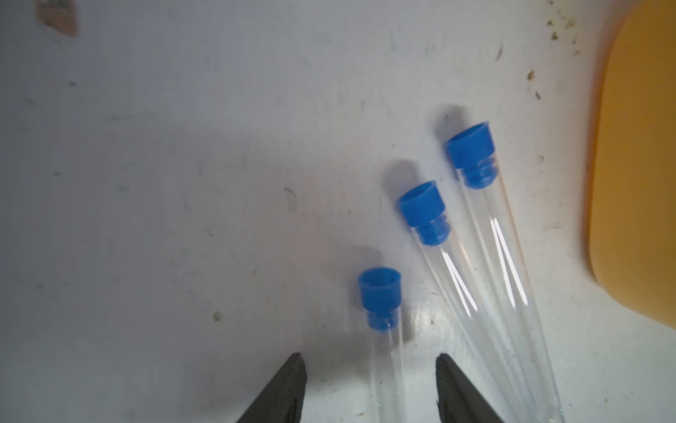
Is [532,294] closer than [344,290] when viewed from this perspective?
No

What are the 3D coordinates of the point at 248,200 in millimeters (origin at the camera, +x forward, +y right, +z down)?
(86, -39, -8)

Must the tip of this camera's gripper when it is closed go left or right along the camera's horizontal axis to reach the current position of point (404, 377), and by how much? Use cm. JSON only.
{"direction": "right", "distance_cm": 2.3}

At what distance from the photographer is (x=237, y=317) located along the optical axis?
9.1 centimetres

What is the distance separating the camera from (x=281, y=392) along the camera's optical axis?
7.0 cm

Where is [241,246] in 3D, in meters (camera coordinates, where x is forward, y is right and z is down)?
(0.088, -0.043, 0.008)

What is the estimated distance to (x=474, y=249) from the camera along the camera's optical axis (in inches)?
4.29

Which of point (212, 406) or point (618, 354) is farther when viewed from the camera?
point (618, 354)

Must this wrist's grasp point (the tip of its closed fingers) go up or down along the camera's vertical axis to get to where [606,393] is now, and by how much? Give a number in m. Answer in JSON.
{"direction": "down", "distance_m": 0.048}

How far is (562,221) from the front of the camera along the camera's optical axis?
0.387 ft

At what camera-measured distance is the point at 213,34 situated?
0.077 metres

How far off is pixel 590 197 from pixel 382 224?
0.110m

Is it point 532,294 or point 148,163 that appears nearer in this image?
point 148,163

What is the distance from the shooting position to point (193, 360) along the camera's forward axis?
0.293ft

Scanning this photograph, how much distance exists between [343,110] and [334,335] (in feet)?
0.279

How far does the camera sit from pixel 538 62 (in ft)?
0.338

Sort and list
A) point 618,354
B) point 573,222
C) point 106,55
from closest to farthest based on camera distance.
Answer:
point 106,55 < point 573,222 < point 618,354

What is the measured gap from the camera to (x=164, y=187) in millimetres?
80

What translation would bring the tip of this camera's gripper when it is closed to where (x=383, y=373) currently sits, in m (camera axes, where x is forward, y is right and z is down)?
(0.013, 0.013, 0.013)

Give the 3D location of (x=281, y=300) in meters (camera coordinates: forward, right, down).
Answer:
(0.093, -0.029, 0.028)

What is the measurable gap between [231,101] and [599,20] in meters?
0.161

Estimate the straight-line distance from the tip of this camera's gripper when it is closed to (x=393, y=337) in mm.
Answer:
20

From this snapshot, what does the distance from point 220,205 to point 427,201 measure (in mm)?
76

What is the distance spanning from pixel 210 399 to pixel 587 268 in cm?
18.9

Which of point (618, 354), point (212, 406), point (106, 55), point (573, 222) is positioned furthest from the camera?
point (618, 354)

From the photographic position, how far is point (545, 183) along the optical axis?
11.3 centimetres

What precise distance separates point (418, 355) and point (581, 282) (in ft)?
0.319
